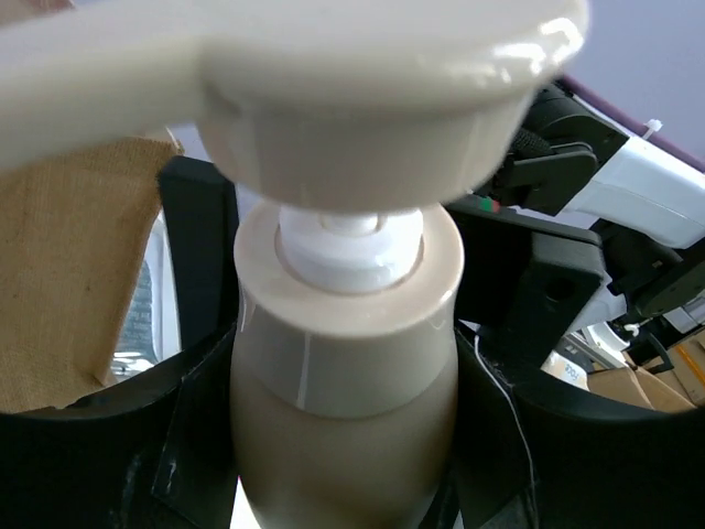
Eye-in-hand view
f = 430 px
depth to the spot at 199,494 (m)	0.088
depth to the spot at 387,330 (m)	0.072
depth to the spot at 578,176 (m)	0.213
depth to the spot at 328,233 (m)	0.072
